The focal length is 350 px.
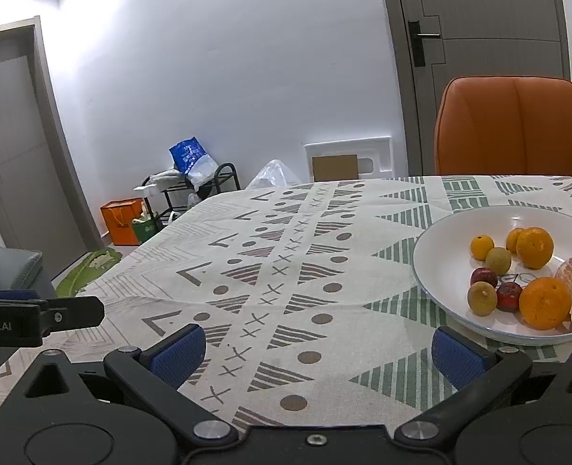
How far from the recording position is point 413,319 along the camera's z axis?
0.276 meters

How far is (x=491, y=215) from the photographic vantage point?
33.5 cm

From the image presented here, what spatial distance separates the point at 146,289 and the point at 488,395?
0.425 meters

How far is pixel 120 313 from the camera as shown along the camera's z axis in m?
0.382

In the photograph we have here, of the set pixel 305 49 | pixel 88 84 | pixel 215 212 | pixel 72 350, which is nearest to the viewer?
pixel 72 350

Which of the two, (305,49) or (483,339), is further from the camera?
(305,49)

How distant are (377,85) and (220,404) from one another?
1692 mm

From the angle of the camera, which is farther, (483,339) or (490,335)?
(483,339)

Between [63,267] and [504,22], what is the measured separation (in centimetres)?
332.1

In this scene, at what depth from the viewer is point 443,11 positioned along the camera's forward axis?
130.9 centimetres

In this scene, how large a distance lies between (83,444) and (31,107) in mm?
3053

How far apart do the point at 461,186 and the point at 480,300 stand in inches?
12.07

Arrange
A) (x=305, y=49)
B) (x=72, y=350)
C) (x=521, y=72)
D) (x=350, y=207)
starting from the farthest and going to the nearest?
(x=305, y=49), (x=521, y=72), (x=350, y=207), (x=72, y=350)

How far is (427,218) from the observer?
422 millimetres

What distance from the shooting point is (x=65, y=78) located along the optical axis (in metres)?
2.222

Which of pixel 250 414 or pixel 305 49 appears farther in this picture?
pixel 305 49

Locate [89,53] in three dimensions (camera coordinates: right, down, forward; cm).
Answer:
(-149.6, -132.6, 210.2)

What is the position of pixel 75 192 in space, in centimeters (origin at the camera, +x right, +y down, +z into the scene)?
(-168.4, -32.8, 246.0)

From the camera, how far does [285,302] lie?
0.343 metres

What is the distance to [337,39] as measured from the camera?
1571 mm

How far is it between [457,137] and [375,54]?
109.3 cm

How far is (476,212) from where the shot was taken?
1.121 feet

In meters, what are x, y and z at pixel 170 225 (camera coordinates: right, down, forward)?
(-0.209, -0.013, 0.619)
